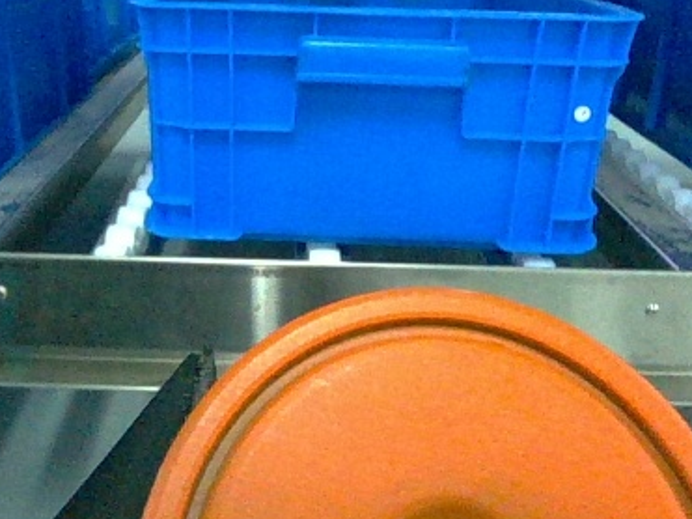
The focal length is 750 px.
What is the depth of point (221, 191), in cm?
50.8
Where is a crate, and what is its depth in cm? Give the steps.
Position in the image: (340, 99)
Edge pixels: (150, 92), (606, 110)
Span in pixels = √((606 − 150)² + (110 − 92)²) = 456 px
Physical span ≈ 29.4 cm
Depth = focal length × physical span / span in pixels = 750 × 29.4 / 456 = 48.4 cm
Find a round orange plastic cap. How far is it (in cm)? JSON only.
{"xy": [431, 463], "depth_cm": 6.4}
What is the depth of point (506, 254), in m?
0.544
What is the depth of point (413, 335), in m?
0.066
